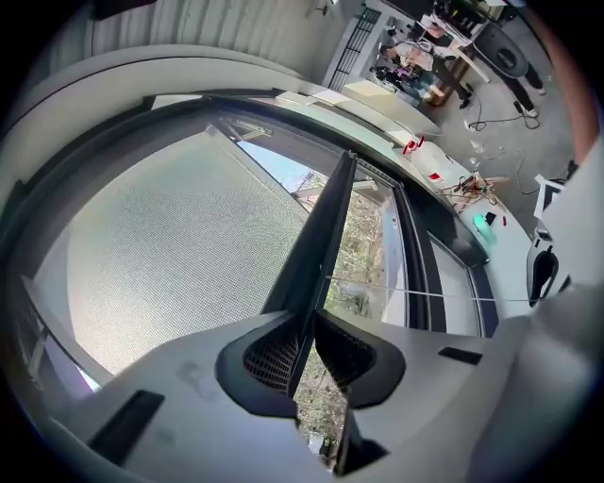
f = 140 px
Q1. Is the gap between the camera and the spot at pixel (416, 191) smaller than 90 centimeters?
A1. yes

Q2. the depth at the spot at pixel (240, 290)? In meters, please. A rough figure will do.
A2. Looks like 0.37 meters.

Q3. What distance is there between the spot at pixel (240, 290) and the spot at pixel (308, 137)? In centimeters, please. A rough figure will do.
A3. Straight line: 49 centimeters.

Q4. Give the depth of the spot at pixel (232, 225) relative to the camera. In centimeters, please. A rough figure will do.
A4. 41 centimeters from the camera.

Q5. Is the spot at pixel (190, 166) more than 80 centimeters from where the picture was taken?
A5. no

